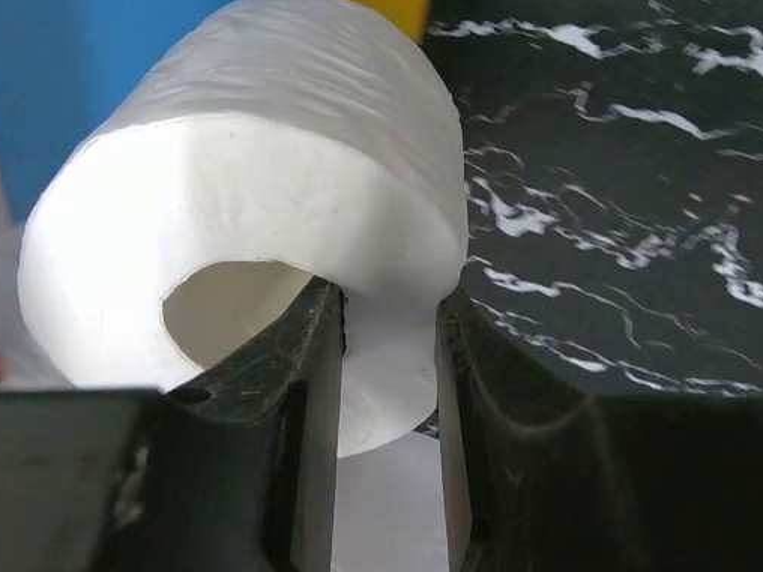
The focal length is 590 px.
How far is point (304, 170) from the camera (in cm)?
11.7
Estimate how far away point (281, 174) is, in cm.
11.7
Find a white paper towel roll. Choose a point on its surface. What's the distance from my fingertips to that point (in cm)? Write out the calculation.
Where the fingertips would meet: at (391, 291), depth ≈ 14.9 cm
White paper towel roll: at (284, 152), depth ≈ 11.4 cm
Forward = object depth - fingertip depth = 11.4 - 14.9 = -3.5 cm
Right of the fingertips ≈ -2.0 cm
Down from the fingertips ≈ -3.1 cm
Straight-line distance = √(forward² + right² + down²) = √((-3.5)² + (-2.0)² + (-3.1)²) = 5.1 cm
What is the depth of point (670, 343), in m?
0.403
